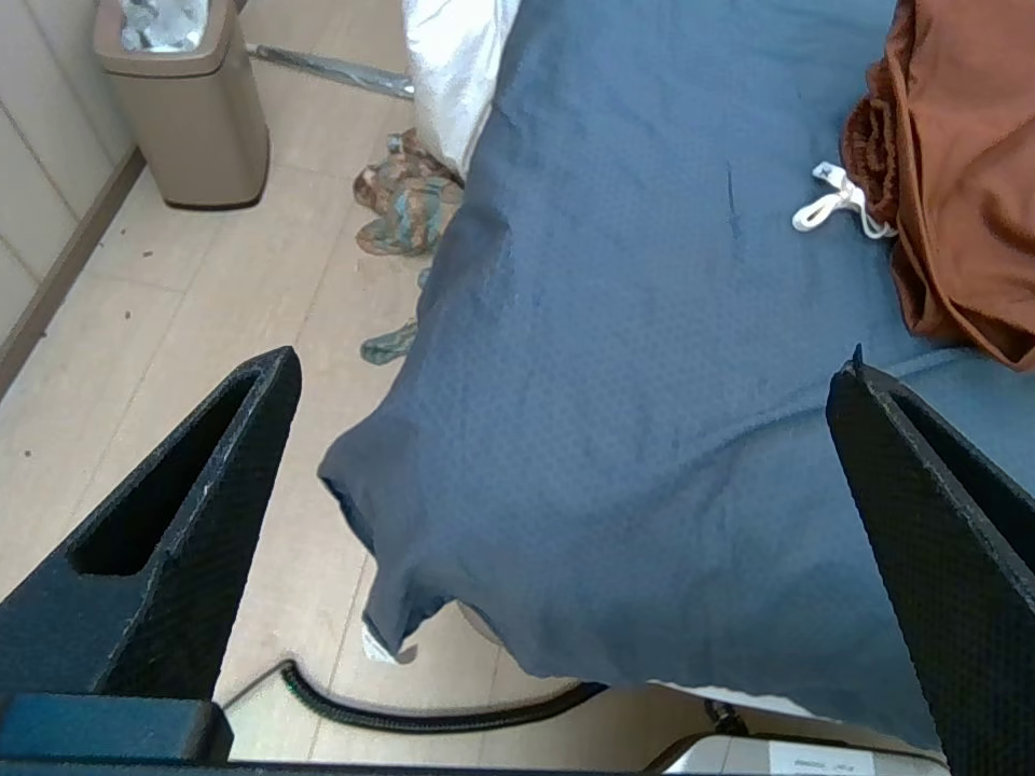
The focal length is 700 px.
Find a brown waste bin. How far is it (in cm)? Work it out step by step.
Pixel: (185, 102)
Opposite edges: (124, 116), (255, 82)
Span in the image = √((255 − 124)² + (116 − 82)²) = 135 px
Physical span ≈ 18.5 cm
Distance from the camera = focal length × physical span / span in the image = 700 × 18.5 / 135 = 95.9 cm
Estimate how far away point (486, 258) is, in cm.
44.5
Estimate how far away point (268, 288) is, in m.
1.058
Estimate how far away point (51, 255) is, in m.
0.875
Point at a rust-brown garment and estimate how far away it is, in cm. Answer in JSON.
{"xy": [1013, 183], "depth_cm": 44.9}
